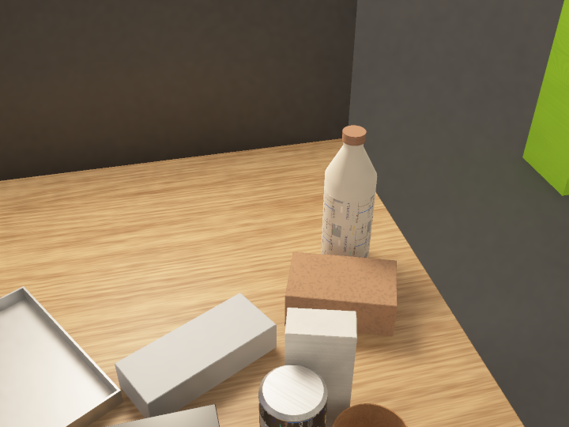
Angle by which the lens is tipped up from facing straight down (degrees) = 53
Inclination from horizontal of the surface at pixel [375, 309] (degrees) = 90
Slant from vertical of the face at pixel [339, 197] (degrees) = 0
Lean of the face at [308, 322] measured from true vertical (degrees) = 90
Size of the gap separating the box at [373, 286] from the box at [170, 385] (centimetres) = 3.1
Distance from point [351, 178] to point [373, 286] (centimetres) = 14.2
